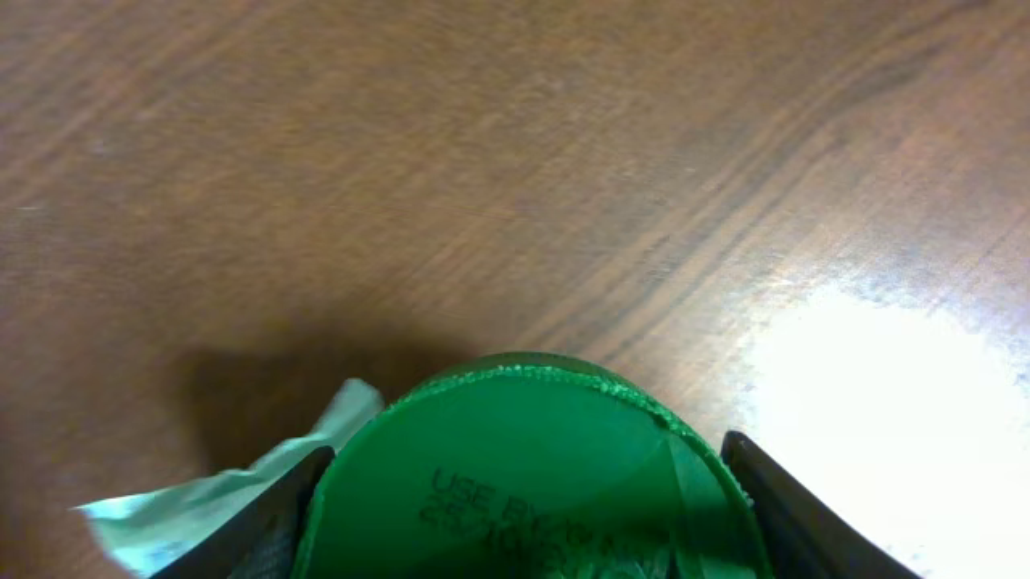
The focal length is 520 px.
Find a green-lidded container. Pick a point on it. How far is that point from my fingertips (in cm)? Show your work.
Where the fingertips would meet: pixel (512, 475), depth ≈ 9.5 cm
Green-lidded container: pixel (527, 473), depth ≈ 7.4 cm
Ahead = object depth - fingertip depth = 7.4 - 9.5 = -2.1 cm
Right of the fingertips ≈ 0.2 cm
Down from the fingertips ≈ -0.8 cm
Total distance = √(ahead² + right² + down²) = √((-2.1)² + 0.2² + (-0.8)²) = 2.3 cm
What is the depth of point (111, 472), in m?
0.167
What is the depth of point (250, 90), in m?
0.179
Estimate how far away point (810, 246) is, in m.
0.201
